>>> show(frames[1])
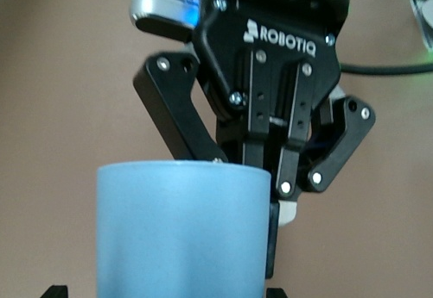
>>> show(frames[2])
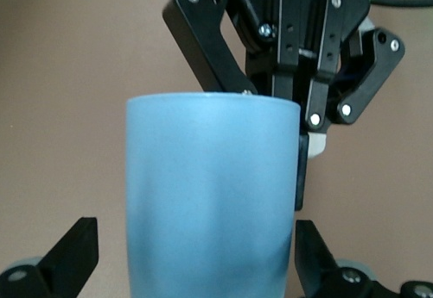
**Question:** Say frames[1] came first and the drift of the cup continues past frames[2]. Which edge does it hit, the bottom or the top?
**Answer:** The top

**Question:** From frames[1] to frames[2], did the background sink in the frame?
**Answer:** No

